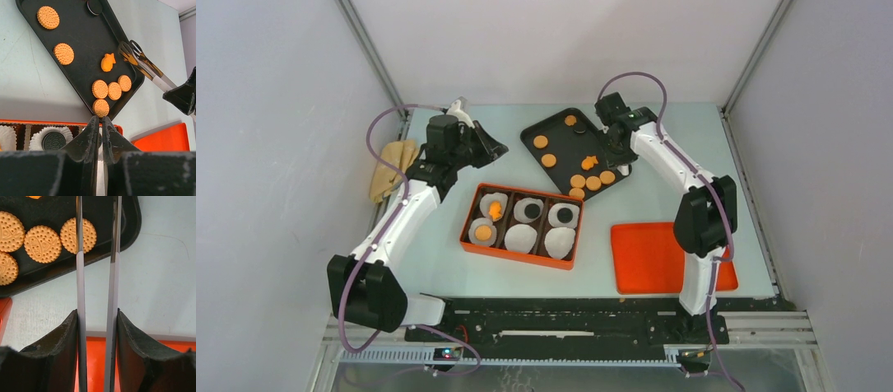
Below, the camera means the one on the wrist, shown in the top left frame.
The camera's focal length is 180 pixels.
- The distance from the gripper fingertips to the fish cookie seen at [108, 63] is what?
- Approx. 334 mm.
